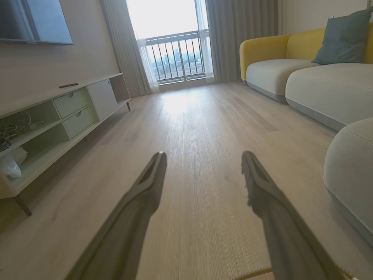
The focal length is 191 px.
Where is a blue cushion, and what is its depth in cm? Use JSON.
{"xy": [344, 37], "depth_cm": 150.7}
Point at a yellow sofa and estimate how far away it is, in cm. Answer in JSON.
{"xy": [265, 48], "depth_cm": 267.7}
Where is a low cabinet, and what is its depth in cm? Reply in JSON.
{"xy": [40, 116], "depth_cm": 117.2}
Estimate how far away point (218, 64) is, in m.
3.511
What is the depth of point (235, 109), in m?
2.001
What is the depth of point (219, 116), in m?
1.865
